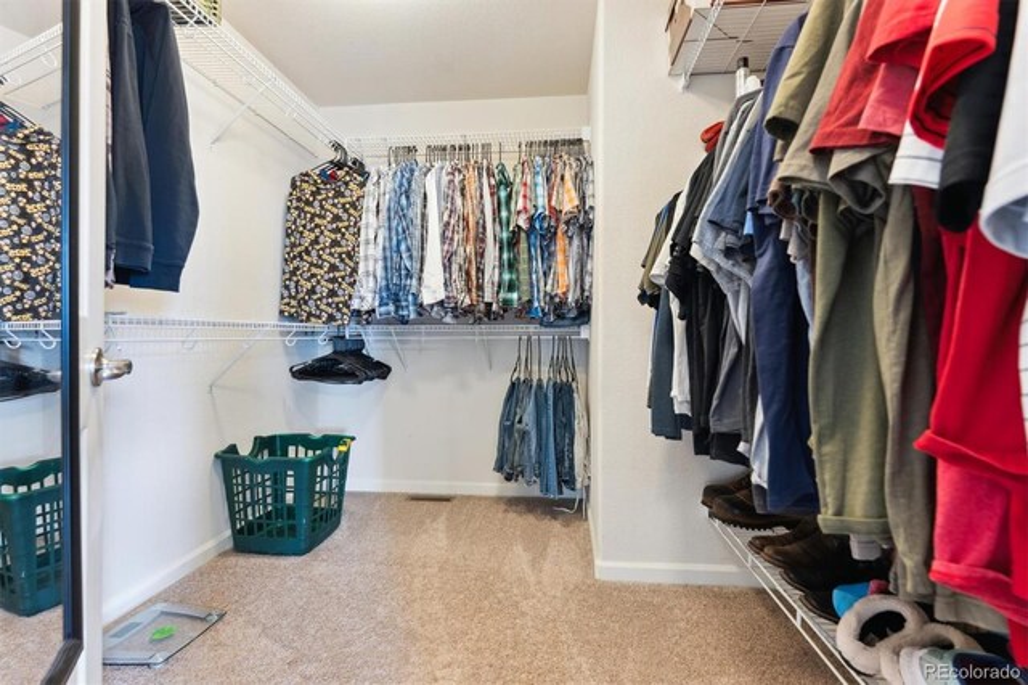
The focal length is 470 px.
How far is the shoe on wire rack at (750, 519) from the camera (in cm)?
132.6
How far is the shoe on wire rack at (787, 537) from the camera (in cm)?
115.2
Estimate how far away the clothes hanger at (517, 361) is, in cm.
251.6
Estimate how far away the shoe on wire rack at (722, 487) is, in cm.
150.9
